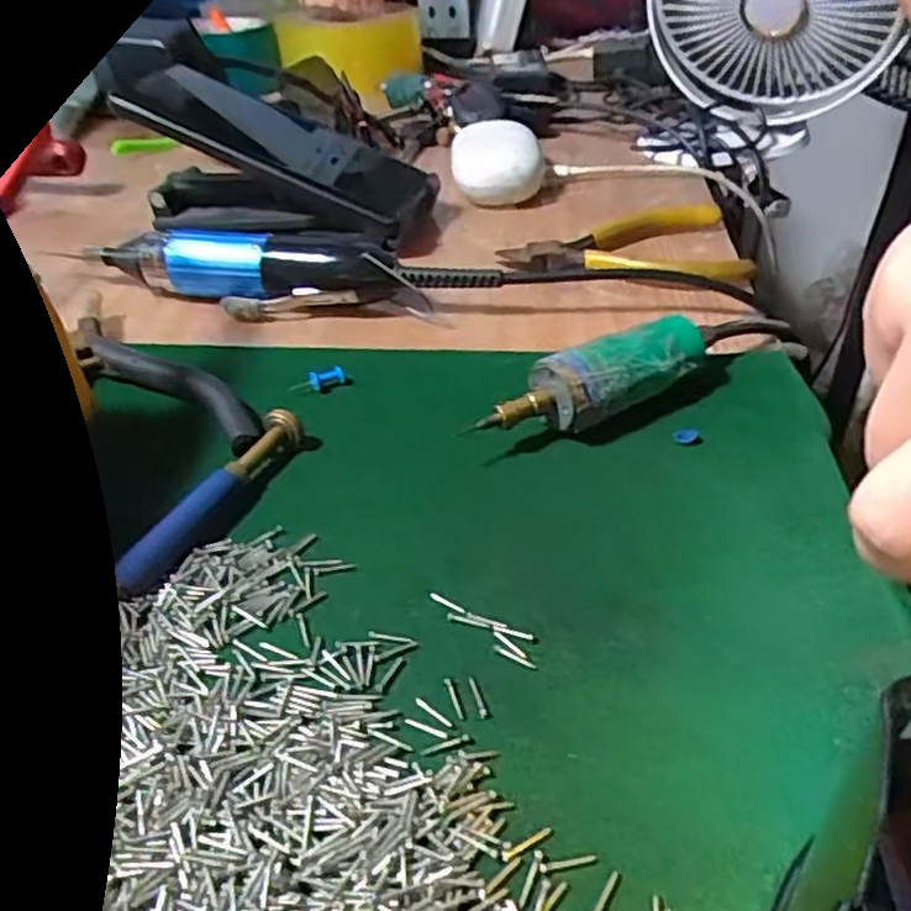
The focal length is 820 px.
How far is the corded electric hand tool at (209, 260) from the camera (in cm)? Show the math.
Opposite edges: (61, 253), (396, 265)
Actual size parallel to the image plane ≈ 16.3 cm
Apparent size = √((396 - 61)² + (265 - 253)²) = 335 px
Depth = focal length · actual size / apparent size = 820 · 16.3 / 335 = 39.9 cm
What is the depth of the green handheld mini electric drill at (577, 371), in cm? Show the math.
Opposite edges: (473, 426), (707, 347)
Actual size parallel to the image plane ≈ 8.9 cm
Apparent size = √((707 - 473)² + (426 - 347)²) = 247 px
Depth = focal length · actual size / apparent size = 820 · 8.9 / 247 = 29.5 cm
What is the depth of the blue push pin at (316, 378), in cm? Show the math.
Opposite edges: (289, 389), (348, 375)
Actual size parallel to the image plane ≈ 2.4 cm
Apparent size = √((348 - 289)² + (389 - 375)²) = 61 px
Depth = focal length · actual size / apparent size = 820 · 2.4 / 61 = 32.3 cm
